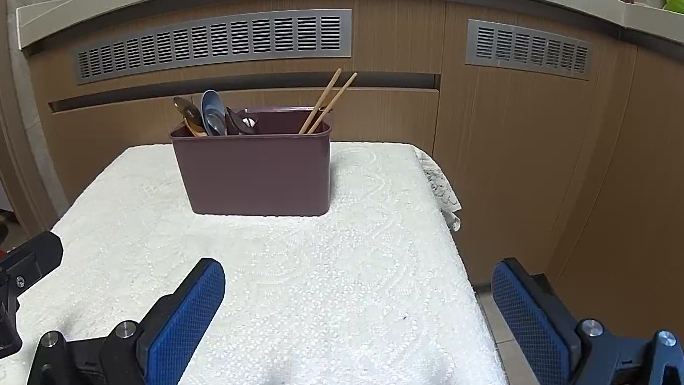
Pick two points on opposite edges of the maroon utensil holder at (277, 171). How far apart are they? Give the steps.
Real size: about 13.2 cm
Edge pixels: (250, 108), (250, 215)
Apparent size = 215 - 108 = 107 px
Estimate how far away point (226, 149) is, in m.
0.322
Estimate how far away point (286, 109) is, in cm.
39.1
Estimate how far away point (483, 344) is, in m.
0.218
